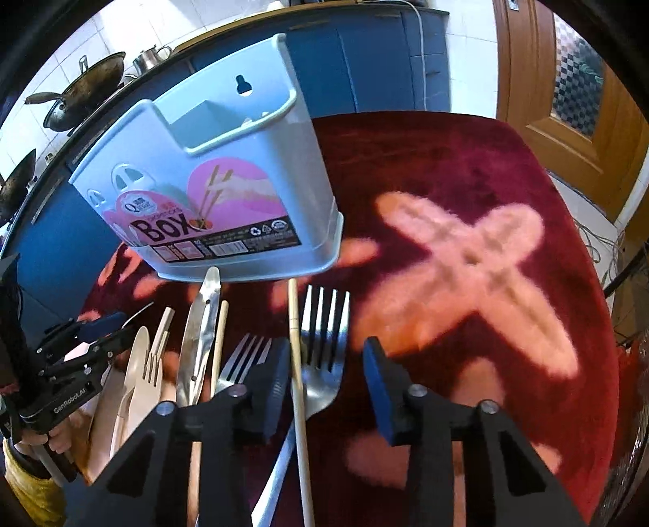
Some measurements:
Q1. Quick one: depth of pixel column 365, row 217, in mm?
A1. ~177 mm

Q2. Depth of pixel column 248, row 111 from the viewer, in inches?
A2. ~4.8 in

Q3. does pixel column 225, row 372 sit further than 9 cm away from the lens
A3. Yes

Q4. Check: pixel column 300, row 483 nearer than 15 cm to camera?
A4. Yes

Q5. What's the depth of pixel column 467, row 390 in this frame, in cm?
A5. ~9.7 cm

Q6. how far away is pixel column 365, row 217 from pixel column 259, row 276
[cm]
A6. ~8.7 cm

